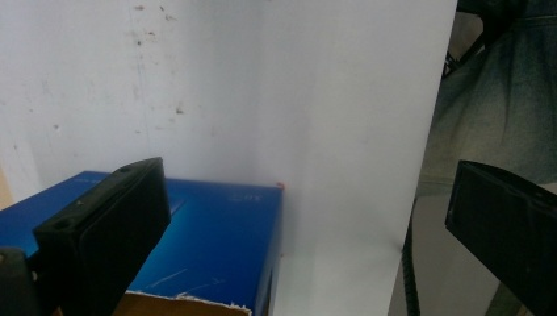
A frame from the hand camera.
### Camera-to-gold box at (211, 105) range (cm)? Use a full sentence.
I can't tell, because I don't see any gold box.

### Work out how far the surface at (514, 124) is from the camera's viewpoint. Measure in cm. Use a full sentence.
By my estimate, the surface at (514, 124) is 35.4 centimetres from the camera.

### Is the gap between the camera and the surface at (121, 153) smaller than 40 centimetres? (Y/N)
Y

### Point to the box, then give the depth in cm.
(217, 242), 22.6 centimetres

